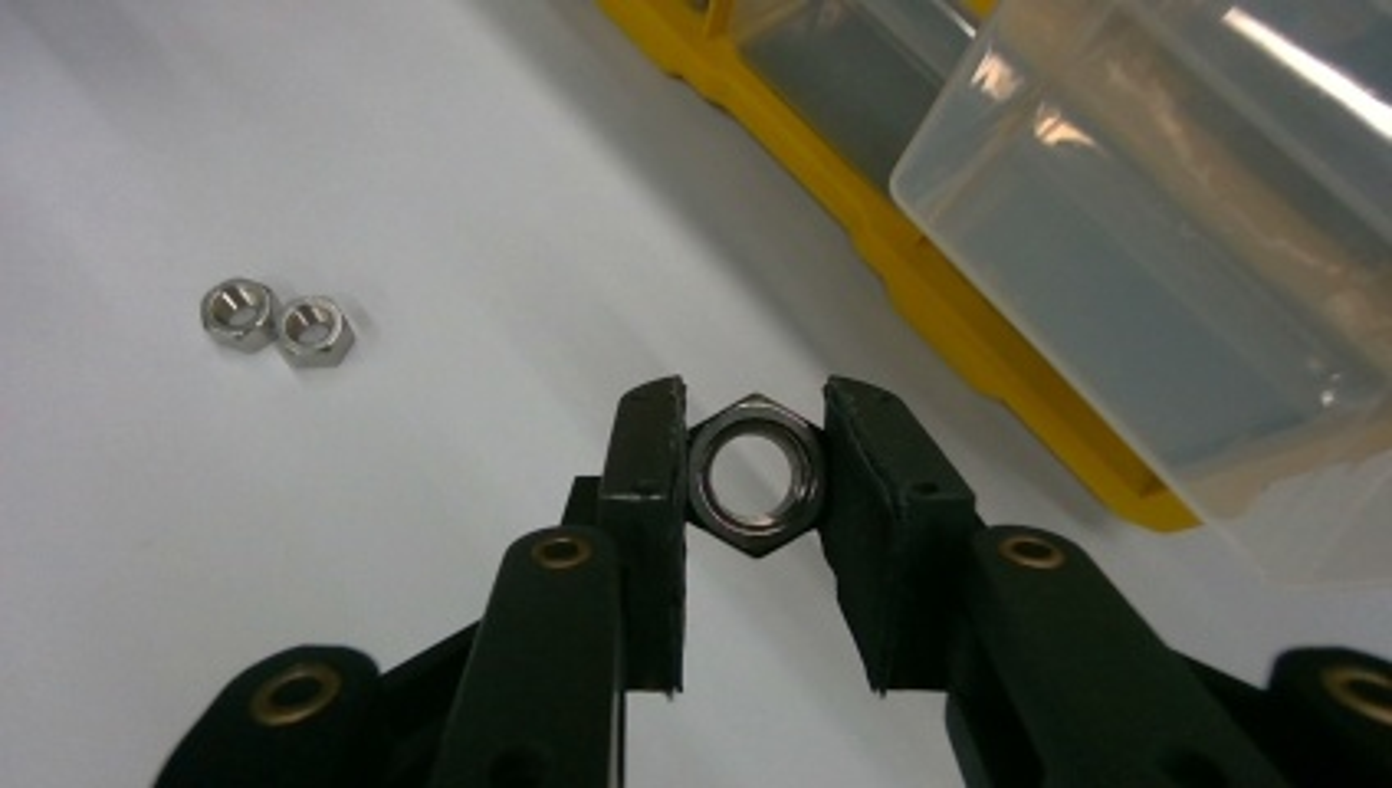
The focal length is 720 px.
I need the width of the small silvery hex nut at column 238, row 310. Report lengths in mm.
22 millimetres
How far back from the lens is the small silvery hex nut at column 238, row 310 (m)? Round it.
0.24 metres
